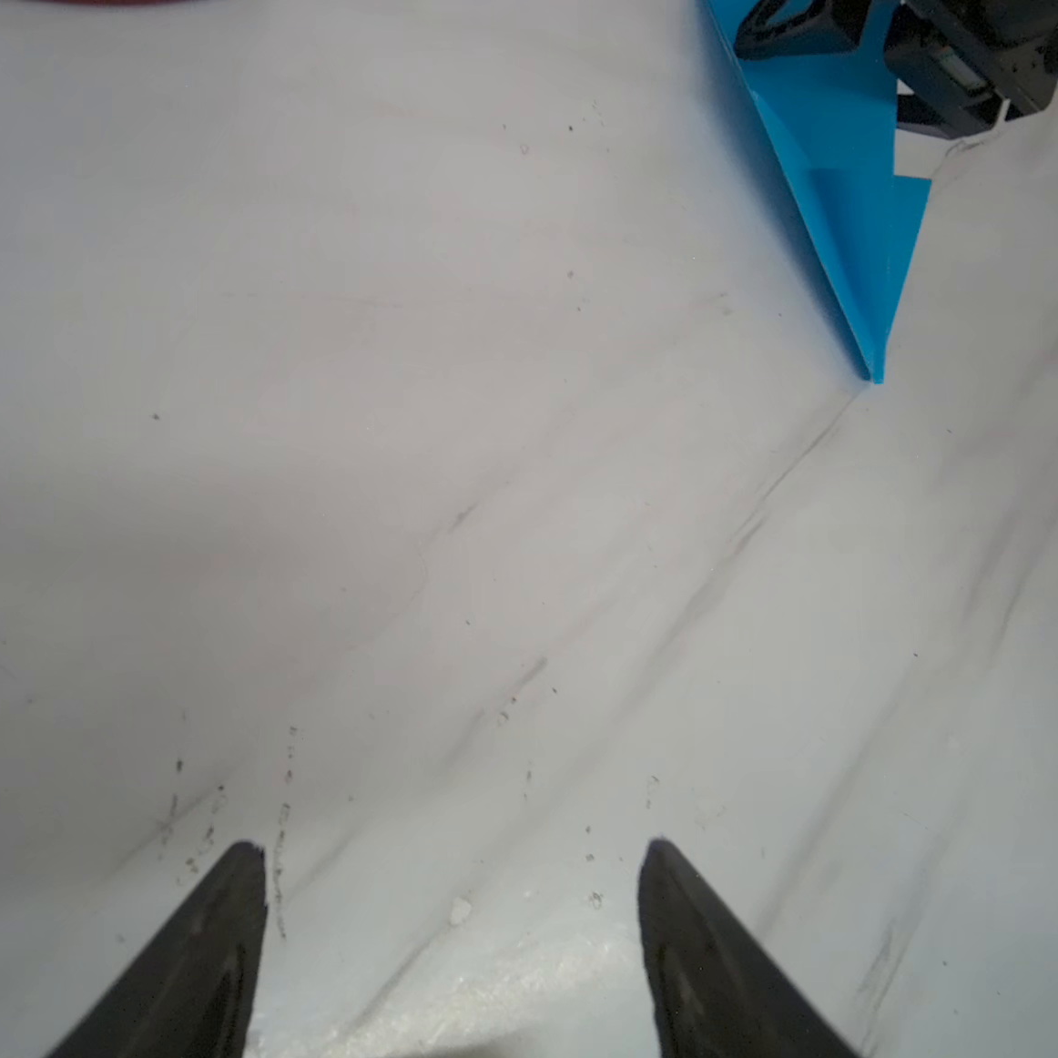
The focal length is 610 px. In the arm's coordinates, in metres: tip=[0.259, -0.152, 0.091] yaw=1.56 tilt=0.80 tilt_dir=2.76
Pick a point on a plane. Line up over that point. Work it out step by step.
Plane: pixel (847, 189)
Going straight down, the gripper lands at: (342, 808)
Offset right in the picture ≈ 0.220 m
Offset up in the picture ≈ 0.240 m
Picture right, in the arm's axes = (cos(yaw), sin(yaw)) = (cos(1.56), sin(1.56)) = (0.011, 1.000)
Picture up, in the arm's axes = (-sin(yaw), cos(yaw)) = (-1.000, 0.011)
Move = offset right × picture right + offset up × picture up = 0.220 × (0.011, 1.000) + 0.240 × (-1.000, 0.011) = (-0.238, 0.223) m
Target = tip + move = (0.259, -0.152) + (-0.238, 0.223) = (0.021, 0.071) m
Distance to move = √((-0.238)² + 0.223²) = 0.326 m
Lined up before moving (within 0.02 m)? 0.326 ≥ 0.02, so no
